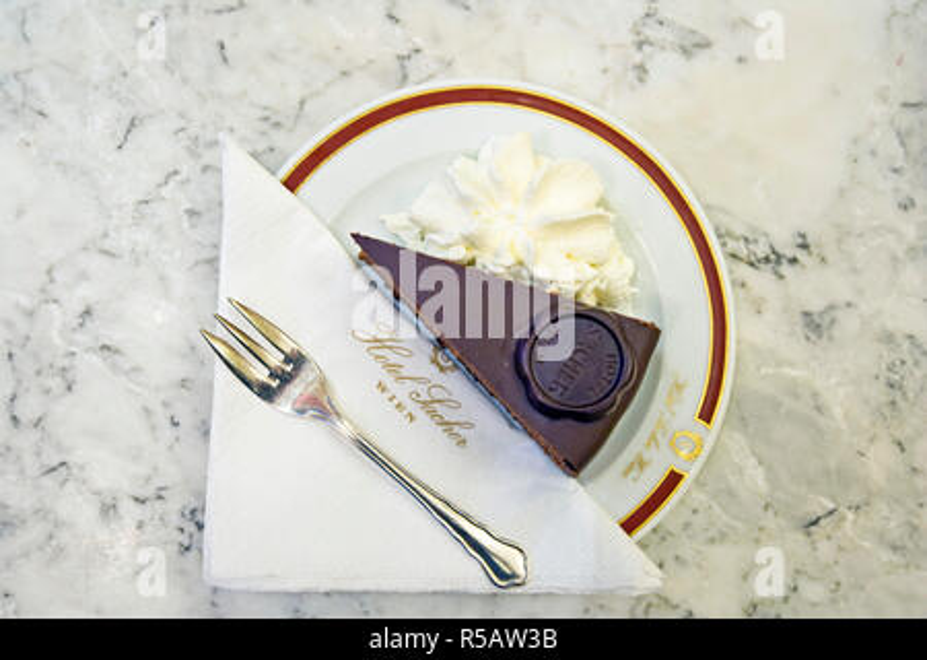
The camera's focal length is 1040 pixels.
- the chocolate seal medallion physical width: 4.0 centimeters
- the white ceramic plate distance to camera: 42.7 centimeters
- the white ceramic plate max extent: 18.5 centimeters
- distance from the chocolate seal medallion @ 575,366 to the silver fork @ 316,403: 10.2 centimeters
